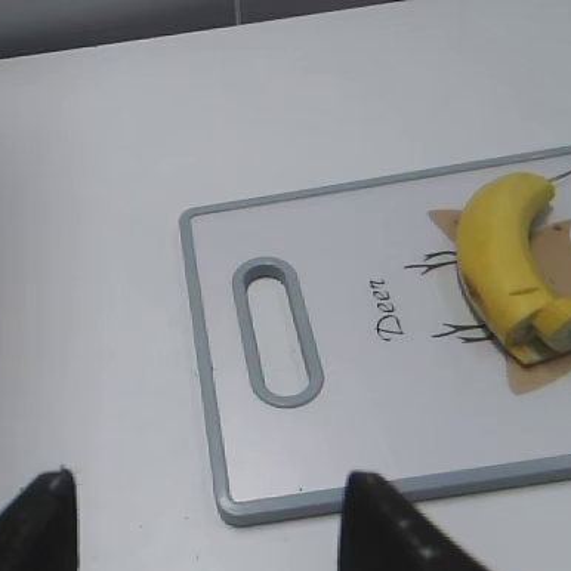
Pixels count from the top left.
The left-right offset of the board seen at [367, 429] with respect to the end effector is 8 centimetres to the right.
The board seen at [367, 429] has a depth from the camera of 37 centimetres.
